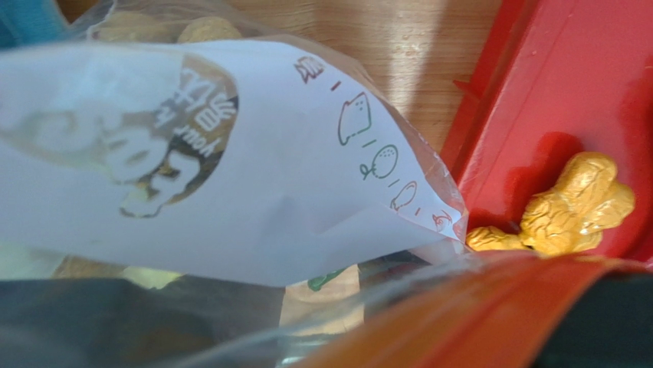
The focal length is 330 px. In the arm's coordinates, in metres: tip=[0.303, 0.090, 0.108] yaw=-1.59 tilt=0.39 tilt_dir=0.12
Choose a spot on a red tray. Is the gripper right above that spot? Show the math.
Red tray: pixel (559, 88)
Going straight down, the gripper lands at: (329, 140)
Offset right in the image ≈ 0.144 m
Offset up in the image ≈ 0.040 m
Image right, in the arm's axes = (cos(yaw), sin(yaw)) = (cos(-1.59), sin(-1.59)) = (-0.019, -1.000)
Image up, in the arm's axes = (-sin(yaw), cos(yaw)) = (1.000, -0.019)
Move = offset right * image right + offset up * image up = 0.144 * (-0.019, -1.000) + 0.040 * (1.000, -0.019) = (0.037, -0.145) m
Target = tip + move = (0.303, 0.090) + (0.037, -0.145) = (0.340, -0.055) m
Length of the move = sqrt(0.037^2 + (-0.145)^2) = 0.150 m
Lined up (within 0.02 m)? 0.150 >= 0.02, so no
